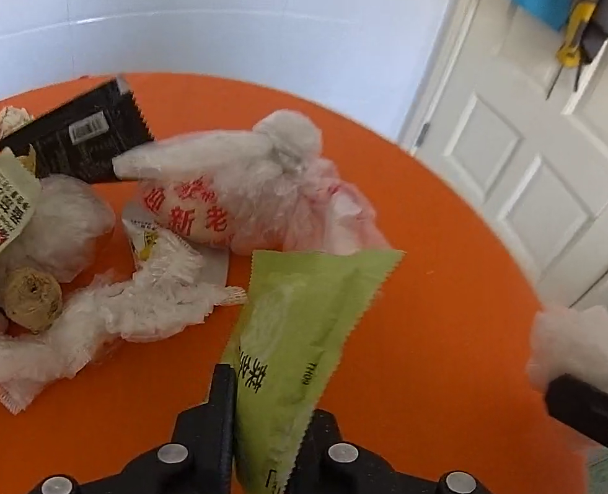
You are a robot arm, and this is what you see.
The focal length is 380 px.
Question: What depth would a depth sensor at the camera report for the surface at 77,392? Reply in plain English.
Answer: The surface at 77,392 has a depth from the camera of 8.5 in.

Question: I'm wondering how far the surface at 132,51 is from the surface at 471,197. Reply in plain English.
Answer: The estimated distance from the surface at 132,51 to the surface at 471,197 is 47.8 in.

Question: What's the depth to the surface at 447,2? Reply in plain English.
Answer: The estimated depth of the surface at 447,2 from the camera is 45.5 in.

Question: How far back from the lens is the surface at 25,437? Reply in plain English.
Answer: Relative to the camera, the surface at 25,437 sits at a depth of 7.2 in.

